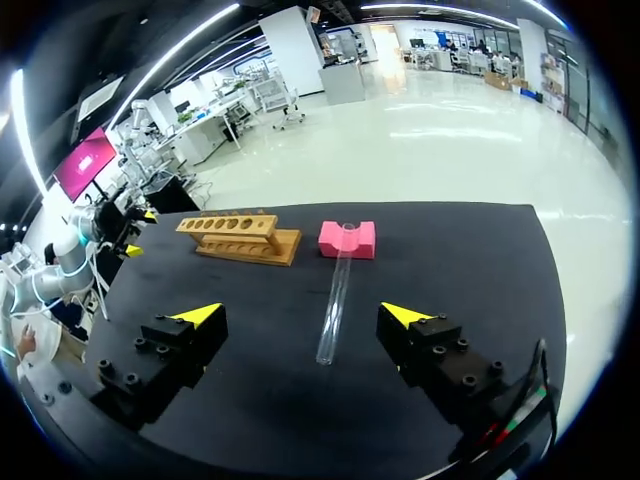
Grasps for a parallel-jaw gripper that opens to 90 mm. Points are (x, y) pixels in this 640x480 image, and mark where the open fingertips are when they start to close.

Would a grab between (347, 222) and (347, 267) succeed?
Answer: Yes

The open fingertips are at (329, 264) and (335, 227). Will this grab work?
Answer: Yes

